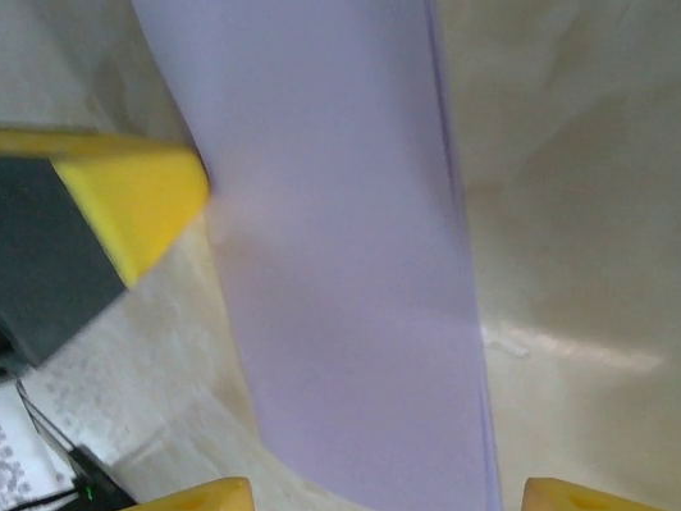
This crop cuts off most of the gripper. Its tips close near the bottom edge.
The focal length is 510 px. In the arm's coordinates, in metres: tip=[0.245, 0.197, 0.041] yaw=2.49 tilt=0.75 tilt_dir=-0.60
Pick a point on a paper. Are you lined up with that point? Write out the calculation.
Paper: pixel (312, 101)
Spot straight below the gripper: (482, 421)
Error right in the image ~ -0.049 m
Error up in the image ~ 0.064 m
Image right, in the arm's axes = (cos(yaw), sin(yaw)) = (cos(2.49), sin(2.49)) = (-0.795, 0.606)
Image up, in the arm's axes = (-sin(yaw), cos(yaw)) = (-0.606, -0.795)
Move = error right * image right + error up * image up = -0.049 * (-0.795, 0.606) + 0.064 * (-0.606, -0.795) = (0.000, -0.081) m
New position = tip + move = (0.245, 0.197) + (0.000, -0.081) = (0.245, 0.116) m
Length of the move = sqrt(0.000**2 + (-0.081)**2) = 0.081 m
Lined up (within 0.02 m)? 0.081 >= 0.02, so no
